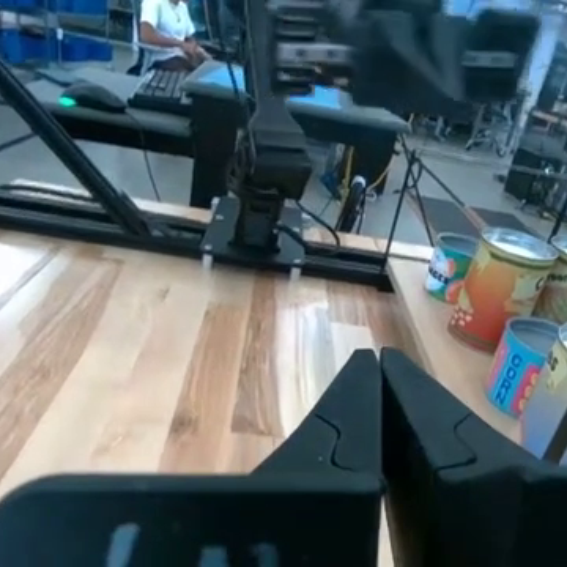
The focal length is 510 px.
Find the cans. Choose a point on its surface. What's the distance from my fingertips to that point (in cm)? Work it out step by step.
Where the fingertips would meet: at (370, 375), depth ≈ 10.9 cm
Cans: at (503, 287), depth ≈ 43.9 cm
Forward = object depth - fingertip depth = 43.9 - 10.9 = 33.0 cm
Right of the fingertips ≈ 14.6 cm
Down from the fingertips ≈ -1.9 cm
Distance = sqrt(forward^2 + right^2 + down^2) = sqrt(33.0^2 + 14.6^2 + (-1.9)^2) = 36.1 cm
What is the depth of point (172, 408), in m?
0.394
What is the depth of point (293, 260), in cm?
63.6
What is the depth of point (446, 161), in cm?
428.2
